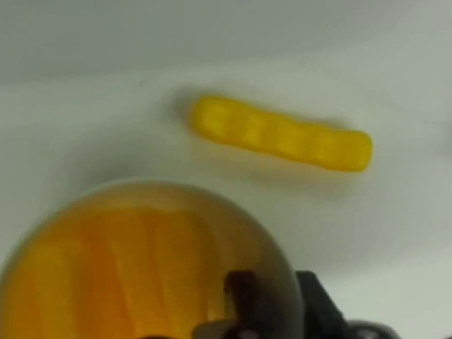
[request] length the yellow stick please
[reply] Around 53 mm, longest side.
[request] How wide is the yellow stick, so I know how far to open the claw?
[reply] Probably around 12 mm.
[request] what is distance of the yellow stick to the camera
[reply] Roughly 167 mm from the viewpoint.
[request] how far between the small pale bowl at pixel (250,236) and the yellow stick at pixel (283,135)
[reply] Just about 30 mm.
